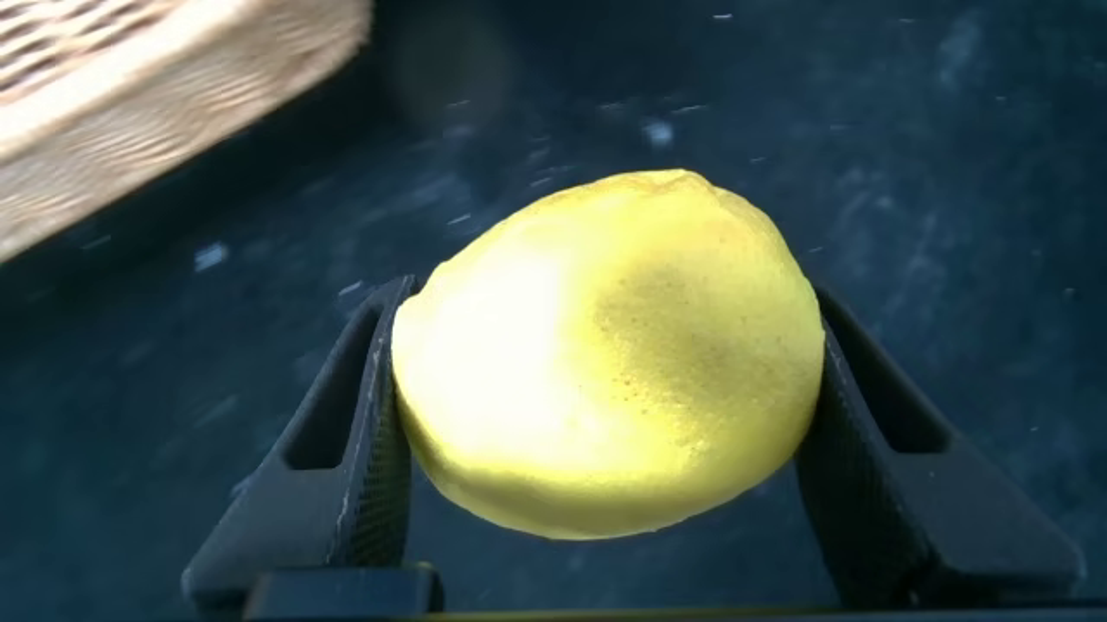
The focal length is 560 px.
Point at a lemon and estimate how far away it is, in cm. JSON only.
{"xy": [609, 337], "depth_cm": 7.6}
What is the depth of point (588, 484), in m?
0.078
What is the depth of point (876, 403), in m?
0.085
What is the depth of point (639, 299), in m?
0.077
